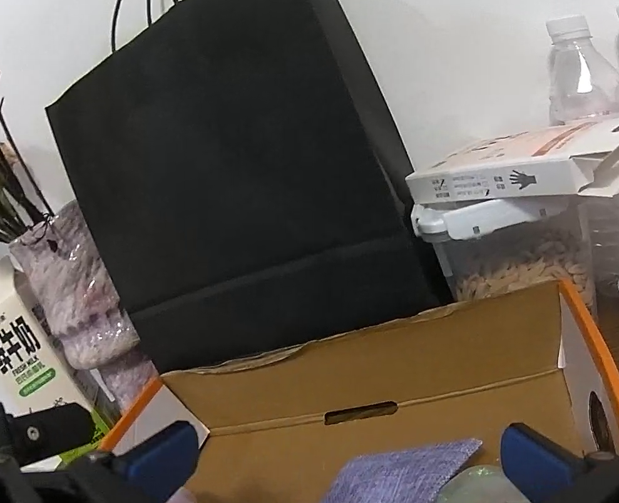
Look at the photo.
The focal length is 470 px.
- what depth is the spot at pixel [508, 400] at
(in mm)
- about 269 mm
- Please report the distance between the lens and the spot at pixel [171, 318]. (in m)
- about 0.36 m
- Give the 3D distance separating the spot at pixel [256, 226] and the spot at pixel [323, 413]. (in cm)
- about 15 cm
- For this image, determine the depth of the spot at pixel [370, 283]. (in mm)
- about 296 mm
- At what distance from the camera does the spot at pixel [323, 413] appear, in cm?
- about 34 cm
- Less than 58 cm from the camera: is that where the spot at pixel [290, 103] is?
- yes
